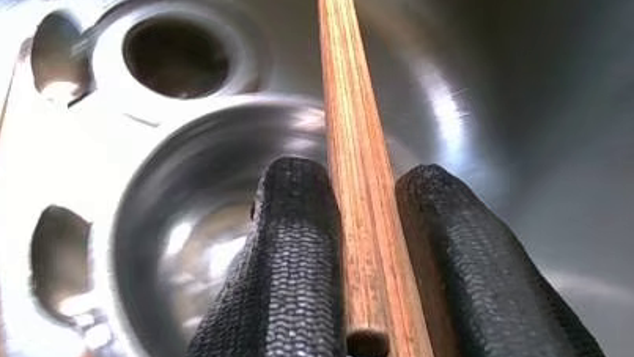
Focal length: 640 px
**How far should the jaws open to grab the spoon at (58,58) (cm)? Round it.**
Roughly 3 centimetres.

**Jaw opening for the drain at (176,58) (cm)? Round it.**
Approximately 7 centimetres.

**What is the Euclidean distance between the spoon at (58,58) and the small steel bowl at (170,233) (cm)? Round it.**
14 centimetres

